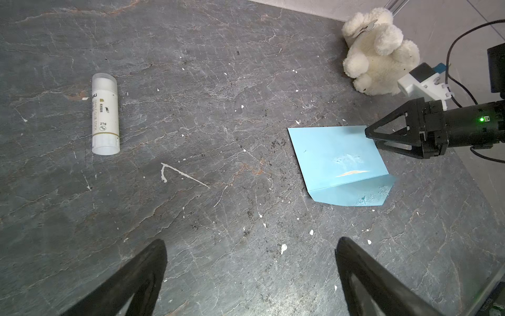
Prompt: Which side of the gripper, from the camera's view, would a correct description put the light blue paper envelope on, right or left?
[1] left
[2] right
Response: 2

Prompt: As seen from the camera, a string stretched from the gripper to the light blue paper envelope would run in which direction, right or left?
[1] left
[2] right
Response: 2

